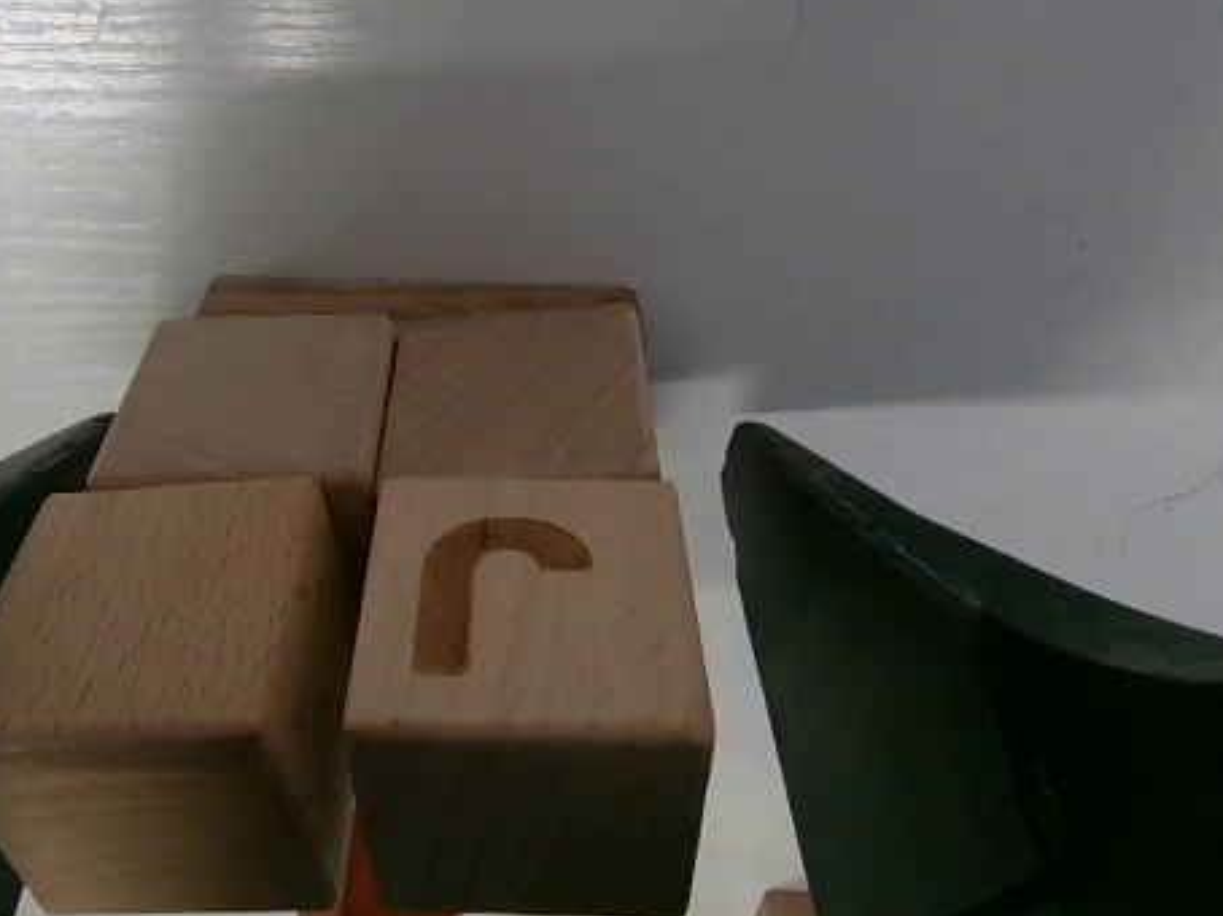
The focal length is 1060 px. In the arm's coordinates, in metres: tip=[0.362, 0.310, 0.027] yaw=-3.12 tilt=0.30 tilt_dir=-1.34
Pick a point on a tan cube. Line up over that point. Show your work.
Tan cube: at (133, 731)
Where the gripper would land: (426, 446)
Error right in the image ≈ -0.017 m
Error up in the image ≈ 0.022 m (as if seen from straight overhead; perspective puts the point's pixel below the landing spot)
Image right, in the arm's axes = (cos(yaw), sin(yaw)) = (cos(-3.12), sin(-3.12)) = (-1.000, -0.022)
Image up, in the arm's axes = (-sin(yaw), cos(yaw)) = (0.022, -1.000)
Move = error right * image right + error up * image up = -0.017 * (-1.000, -0.022) + 0.022 * (0.022, -1.000) = (0.017, -0.022) m
Goal = tip + move = (0.362, 0.310) + (0.017, -0.022) = (0.379, 0.288) m
Distance to move = sqrt(0.017^2 + (-0.022)^2) = 0.028 m
Already lined up (within 0.02 m)? 0.028 >= 0.02, so no
